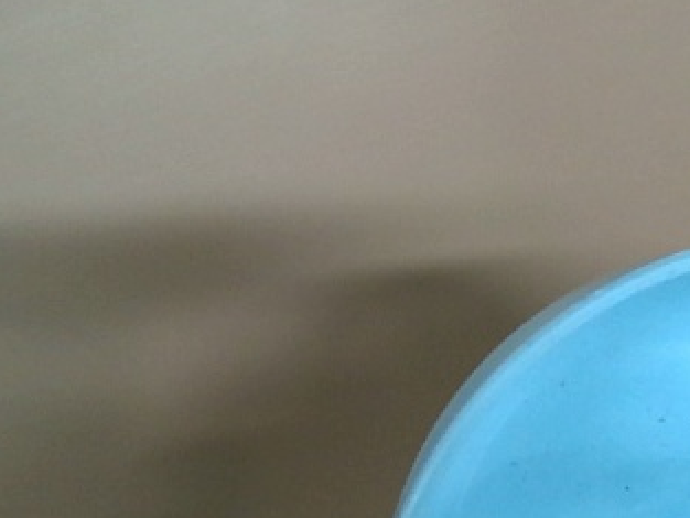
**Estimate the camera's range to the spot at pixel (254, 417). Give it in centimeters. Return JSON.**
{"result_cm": 27.2}

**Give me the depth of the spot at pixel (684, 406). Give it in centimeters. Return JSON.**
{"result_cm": 16.6}

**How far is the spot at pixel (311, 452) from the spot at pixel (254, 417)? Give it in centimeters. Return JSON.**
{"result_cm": 2.2}

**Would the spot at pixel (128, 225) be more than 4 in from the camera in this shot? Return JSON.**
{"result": true}

